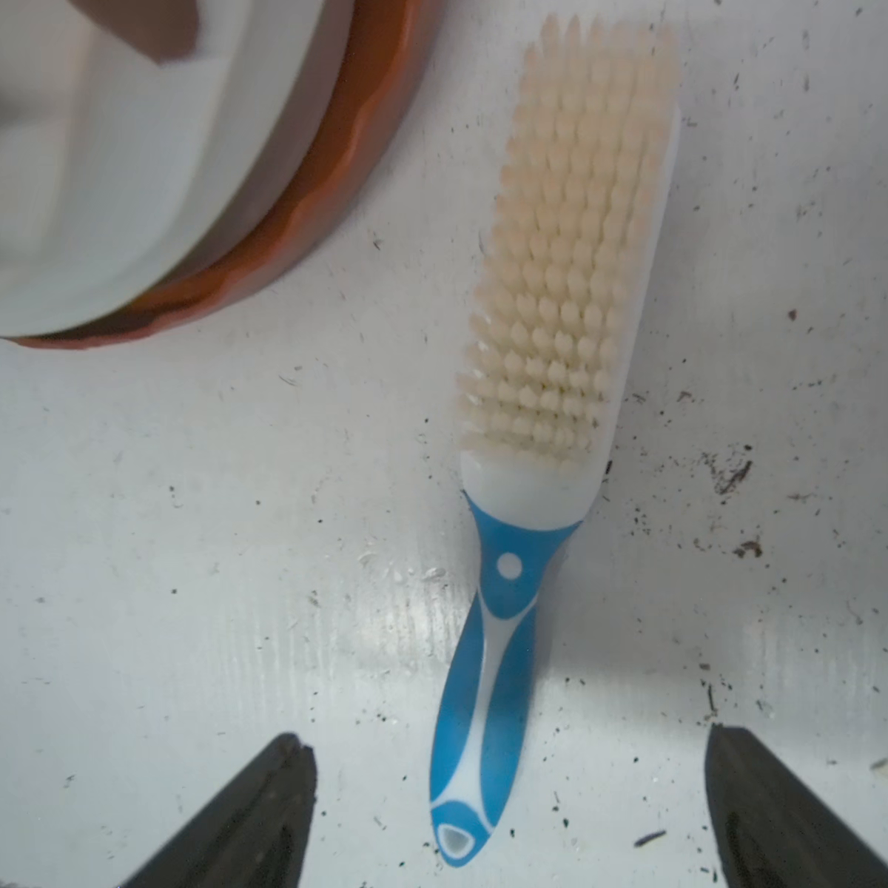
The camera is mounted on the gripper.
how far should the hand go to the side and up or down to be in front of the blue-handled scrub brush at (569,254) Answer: 0.6 inches to the right and 3.0 inches up, roughly.
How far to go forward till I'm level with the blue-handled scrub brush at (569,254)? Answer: Approx. 2.1 inches.
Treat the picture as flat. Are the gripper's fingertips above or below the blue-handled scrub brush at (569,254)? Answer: The gripper's fingertips appear below the blue-handled scrub brush at (569,254) in the picture.
